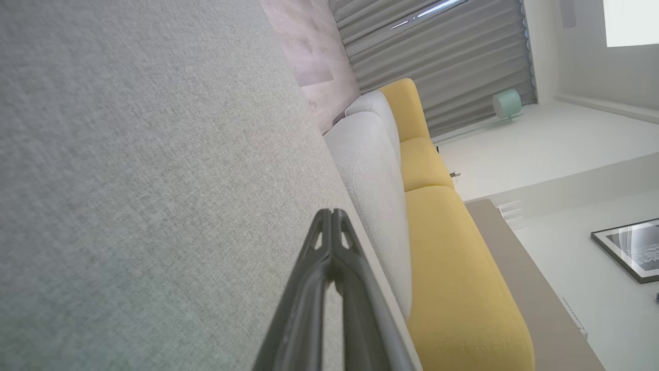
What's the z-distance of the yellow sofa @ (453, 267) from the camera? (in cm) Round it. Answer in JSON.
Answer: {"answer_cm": 98}
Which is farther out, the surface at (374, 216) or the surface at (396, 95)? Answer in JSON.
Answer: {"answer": "surface at (396, 95)"}
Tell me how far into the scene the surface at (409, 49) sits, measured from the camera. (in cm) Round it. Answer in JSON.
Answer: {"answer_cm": 307}
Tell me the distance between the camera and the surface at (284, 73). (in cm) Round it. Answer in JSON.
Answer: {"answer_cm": 31}
